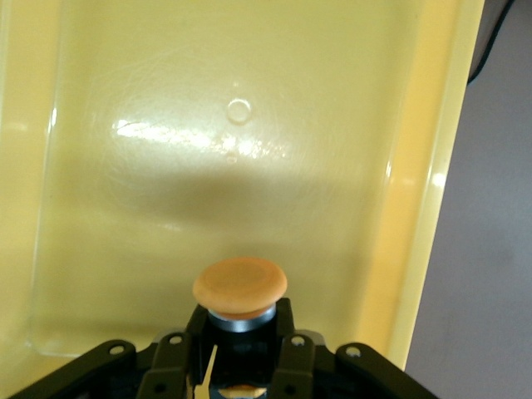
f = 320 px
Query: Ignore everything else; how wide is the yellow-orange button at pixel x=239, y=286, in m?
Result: 0.041
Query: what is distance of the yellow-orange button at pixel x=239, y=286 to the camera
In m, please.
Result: 0.139
